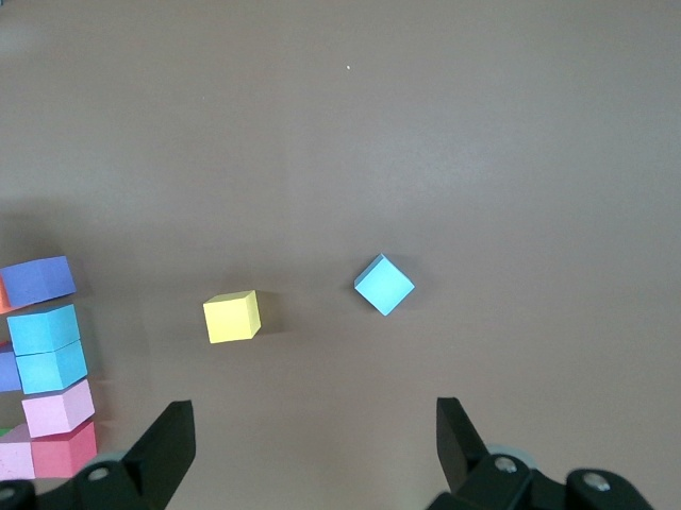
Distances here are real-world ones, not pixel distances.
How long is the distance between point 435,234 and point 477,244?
0.065m

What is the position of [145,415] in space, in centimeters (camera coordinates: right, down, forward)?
(-32.8, 26.4, 67.7)

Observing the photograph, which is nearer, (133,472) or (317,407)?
(133,472)

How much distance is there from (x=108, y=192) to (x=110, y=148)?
0.224ft

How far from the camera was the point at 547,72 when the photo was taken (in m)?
0.587

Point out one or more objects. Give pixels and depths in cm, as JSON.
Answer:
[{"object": "light blue block", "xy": [382, 286], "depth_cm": 57.8}, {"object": "loose yellow block", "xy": [232, 318], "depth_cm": 58.7}]

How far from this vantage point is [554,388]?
2.110 feet

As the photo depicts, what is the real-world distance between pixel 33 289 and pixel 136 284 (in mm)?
136

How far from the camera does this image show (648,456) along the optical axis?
65.0 centimetres

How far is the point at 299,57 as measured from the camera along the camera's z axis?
0.598 metres

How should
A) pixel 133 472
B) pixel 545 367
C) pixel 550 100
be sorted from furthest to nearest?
pixel 545 367 > pixel 550 100 > pixel 133 472

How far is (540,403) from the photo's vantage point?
2.123 ft

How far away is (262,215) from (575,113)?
48.3cm

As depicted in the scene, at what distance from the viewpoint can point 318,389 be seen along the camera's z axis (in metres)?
0.659

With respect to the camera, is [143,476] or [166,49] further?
[166,49]

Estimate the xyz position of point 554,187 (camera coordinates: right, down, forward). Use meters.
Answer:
(0.313, -0.103, 0.606)

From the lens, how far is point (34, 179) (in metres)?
0.635

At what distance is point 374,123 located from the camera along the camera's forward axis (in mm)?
605
